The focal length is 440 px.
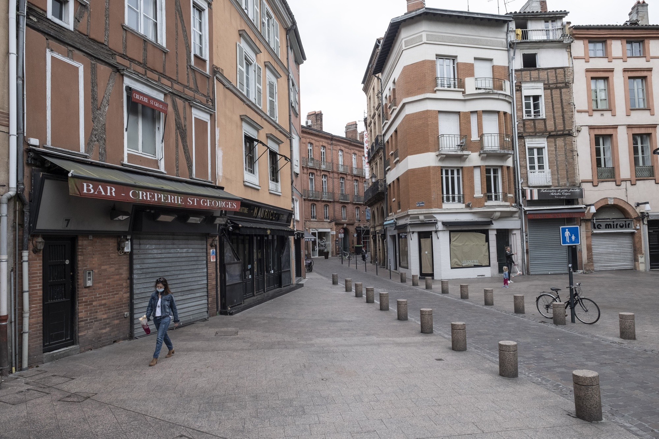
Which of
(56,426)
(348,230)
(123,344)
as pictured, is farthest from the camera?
(348,230)

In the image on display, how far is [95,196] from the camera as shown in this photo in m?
7.31

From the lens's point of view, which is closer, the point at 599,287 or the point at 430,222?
the point at 599,287

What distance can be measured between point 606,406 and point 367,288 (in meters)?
9.90

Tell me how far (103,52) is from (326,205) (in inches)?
1802

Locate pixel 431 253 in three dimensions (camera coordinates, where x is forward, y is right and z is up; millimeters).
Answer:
(24062, 5573, -1840)

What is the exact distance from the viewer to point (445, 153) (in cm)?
2355

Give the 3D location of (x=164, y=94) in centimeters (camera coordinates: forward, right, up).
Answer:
(1084, -405, 308)

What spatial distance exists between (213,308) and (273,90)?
34.3 ft

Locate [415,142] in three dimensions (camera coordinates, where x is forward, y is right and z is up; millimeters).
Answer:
(24703, 4800, 4321)

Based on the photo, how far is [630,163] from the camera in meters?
25.0

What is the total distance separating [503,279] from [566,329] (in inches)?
388

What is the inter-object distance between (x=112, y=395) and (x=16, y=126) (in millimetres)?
4452

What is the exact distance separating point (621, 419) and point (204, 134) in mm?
11087

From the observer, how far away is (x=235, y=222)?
13227 mm

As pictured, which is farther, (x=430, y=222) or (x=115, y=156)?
(x=430, y=222)

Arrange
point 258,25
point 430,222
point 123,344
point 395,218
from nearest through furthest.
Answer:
point 123,344, point 258,25, point 430,222, point 395,218

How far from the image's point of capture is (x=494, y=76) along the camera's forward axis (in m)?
25.1

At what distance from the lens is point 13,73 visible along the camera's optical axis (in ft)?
22.8

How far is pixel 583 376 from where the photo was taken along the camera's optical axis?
5113 mm

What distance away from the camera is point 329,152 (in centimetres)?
5456

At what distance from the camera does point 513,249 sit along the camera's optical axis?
978 inches

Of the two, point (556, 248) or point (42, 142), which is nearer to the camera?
point (42, 142)
